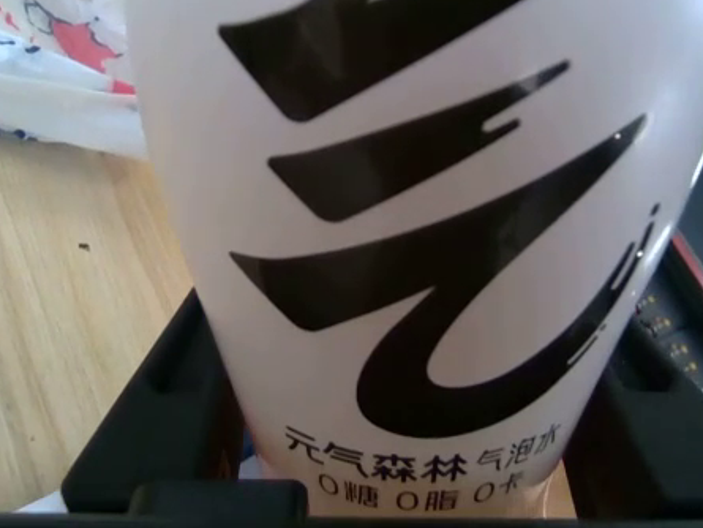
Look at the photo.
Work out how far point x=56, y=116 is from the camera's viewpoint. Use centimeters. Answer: 21.6 cm.
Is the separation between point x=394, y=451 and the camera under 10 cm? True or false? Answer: True.
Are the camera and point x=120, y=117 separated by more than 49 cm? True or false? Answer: False.
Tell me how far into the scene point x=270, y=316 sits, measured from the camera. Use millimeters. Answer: 65 mm.
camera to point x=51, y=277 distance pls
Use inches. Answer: 8.3 in.
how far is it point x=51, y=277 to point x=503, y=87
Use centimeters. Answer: 21.5 cm.
